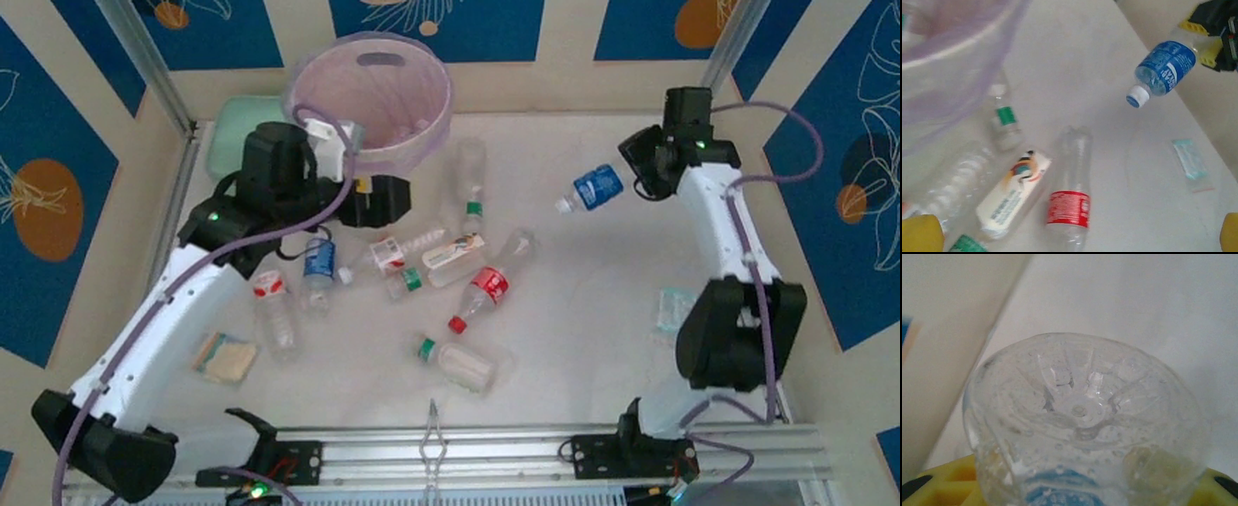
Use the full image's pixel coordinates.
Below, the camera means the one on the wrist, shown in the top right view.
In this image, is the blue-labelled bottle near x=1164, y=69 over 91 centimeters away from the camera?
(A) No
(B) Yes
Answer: (A)
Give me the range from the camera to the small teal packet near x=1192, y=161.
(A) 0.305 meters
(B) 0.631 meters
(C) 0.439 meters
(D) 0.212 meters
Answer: (B)
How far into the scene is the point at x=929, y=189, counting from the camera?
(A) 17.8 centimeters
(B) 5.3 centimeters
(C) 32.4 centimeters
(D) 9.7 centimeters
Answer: (C)
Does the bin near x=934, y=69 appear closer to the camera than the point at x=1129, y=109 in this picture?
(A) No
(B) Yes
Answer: (B)
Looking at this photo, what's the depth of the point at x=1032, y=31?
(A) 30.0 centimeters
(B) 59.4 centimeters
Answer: (B)
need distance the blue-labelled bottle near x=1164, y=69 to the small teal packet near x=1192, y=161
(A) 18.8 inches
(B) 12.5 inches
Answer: (B)
